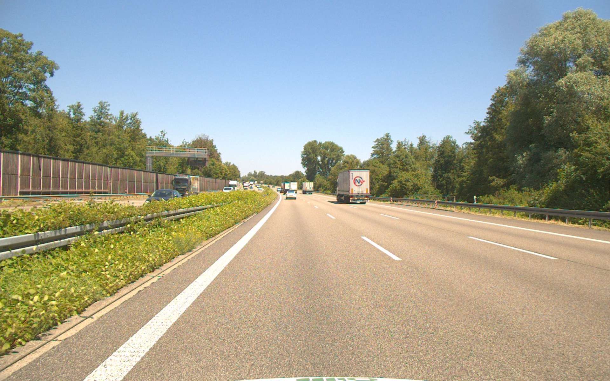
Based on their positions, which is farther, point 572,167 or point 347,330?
point 572,167

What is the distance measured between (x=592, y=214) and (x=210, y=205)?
17557 mm

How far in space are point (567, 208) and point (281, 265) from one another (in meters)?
24.4

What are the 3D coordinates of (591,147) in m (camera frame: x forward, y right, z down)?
(29.78, 16.36, -2.22)

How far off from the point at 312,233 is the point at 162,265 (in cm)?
898

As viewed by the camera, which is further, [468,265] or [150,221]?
[150,221]

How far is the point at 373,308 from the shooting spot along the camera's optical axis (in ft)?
21.9

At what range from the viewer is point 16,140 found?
48.2 m

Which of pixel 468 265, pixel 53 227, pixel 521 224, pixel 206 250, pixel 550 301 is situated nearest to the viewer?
pixel 550 301

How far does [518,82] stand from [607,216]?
3598 centimetres

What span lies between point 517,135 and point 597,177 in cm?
3142

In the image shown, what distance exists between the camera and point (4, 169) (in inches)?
1700

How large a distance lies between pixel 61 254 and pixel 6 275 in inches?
74.8

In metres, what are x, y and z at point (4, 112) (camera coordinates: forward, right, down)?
(47.40, -28.23, -6.62)

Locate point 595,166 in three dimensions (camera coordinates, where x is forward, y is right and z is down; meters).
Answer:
(26.97, 15.00, -1.05)

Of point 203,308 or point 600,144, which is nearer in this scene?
point 203,308

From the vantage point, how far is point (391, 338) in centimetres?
534

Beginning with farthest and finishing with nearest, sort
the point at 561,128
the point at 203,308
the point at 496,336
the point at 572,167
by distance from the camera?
the point at 561,128 → the point at 572,167 → the point at 203,308 → the point at 496,336

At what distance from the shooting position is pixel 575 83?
155 ft

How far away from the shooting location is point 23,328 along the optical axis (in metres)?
4.97

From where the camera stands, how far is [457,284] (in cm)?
844

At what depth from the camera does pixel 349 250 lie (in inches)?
526

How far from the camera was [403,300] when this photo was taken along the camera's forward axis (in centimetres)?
726
